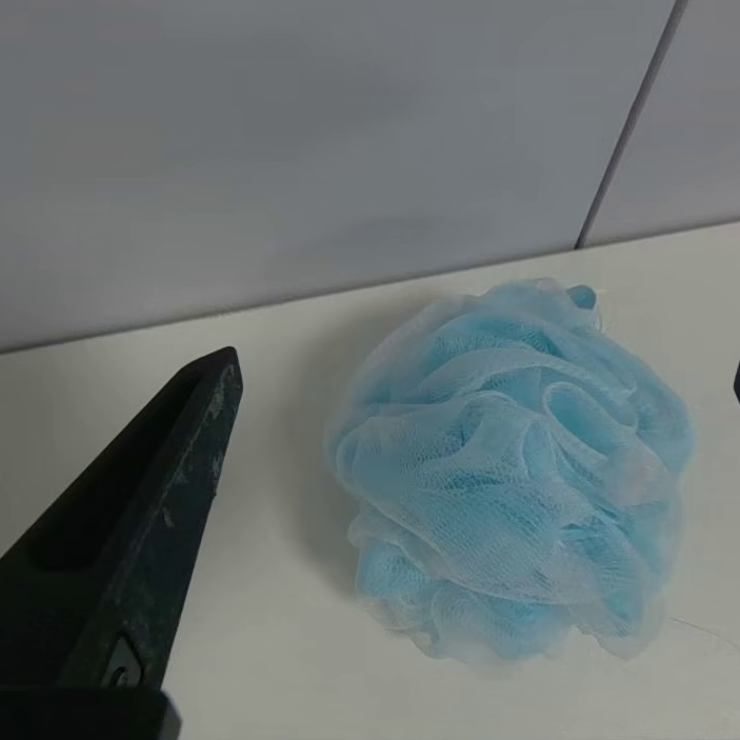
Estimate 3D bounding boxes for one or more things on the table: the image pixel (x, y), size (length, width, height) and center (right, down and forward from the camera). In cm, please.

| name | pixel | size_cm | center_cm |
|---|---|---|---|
| blue mesh bath sponge | [512, 470] | [13.6, 12.7, 10.6] | [5.3, 4.2, 26.6] |

